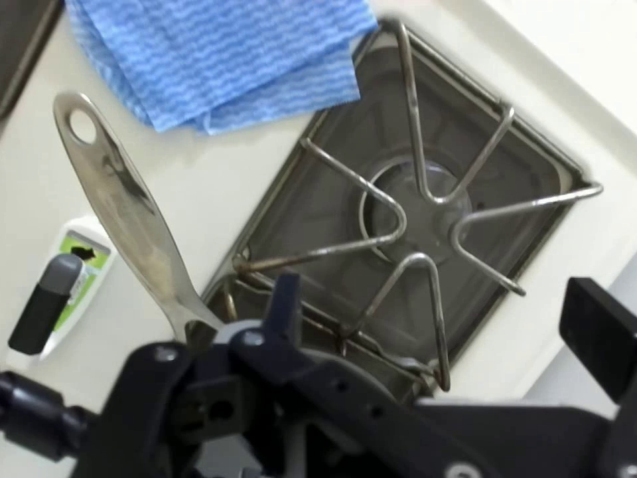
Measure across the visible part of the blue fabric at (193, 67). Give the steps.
Actual size: about 17.0 cm
Edges: (94, 67), (352, 67)
Apparent size = 352 - 94 = 258 px
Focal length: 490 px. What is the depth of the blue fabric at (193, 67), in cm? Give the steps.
Distance from the camera = focal length * actual size / apparent size = 490 * 17.0 / 258 = 32.3 cm
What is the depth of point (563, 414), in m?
0.093
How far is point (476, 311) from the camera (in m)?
0.426
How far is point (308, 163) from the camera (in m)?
0.366
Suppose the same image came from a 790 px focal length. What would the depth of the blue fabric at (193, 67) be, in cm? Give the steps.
Distance from the camera = focal length * actual size / apparent size = 790 * 17.0 / 258 = 52.1 cm
